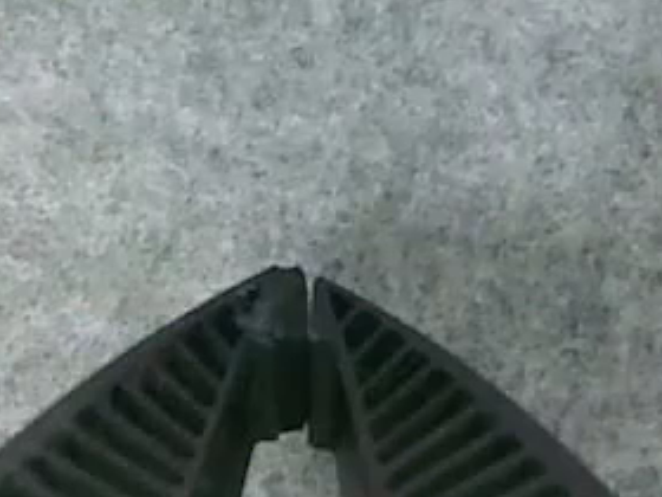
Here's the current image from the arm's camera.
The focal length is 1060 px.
Point (150, 353) sits 0.112 meters from the camera.
Comparing point (573, 150) with point (478, 493), the nearer to the camera is point (478, 493).
The distance between the lens and point (462, 351) is 0.138 meters.
The distance between the lens and point (440, 453) is 0.100 meters.
From where the picture was taken, point (381, 69) is about 0.138 meters away.
The image puts point (296, 448) at a depth of 0.140 meters.
